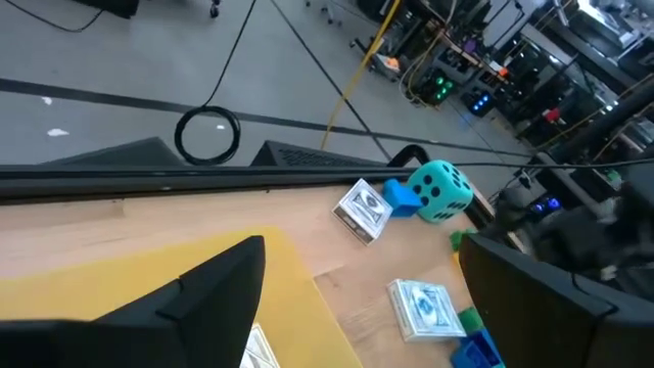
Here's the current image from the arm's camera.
depth of the surface at (431, 26) (m) = 4.05
lens-to-surface at (76, 14) distance (m) = 1.71
measured depth of the surface at (412, 28) (m) = 4.37
depth at the surface at (318, 25) (m) = 4.20
shallower of the surface at (304, 307) and the surface at (446, 105) = surface at (304, 307)
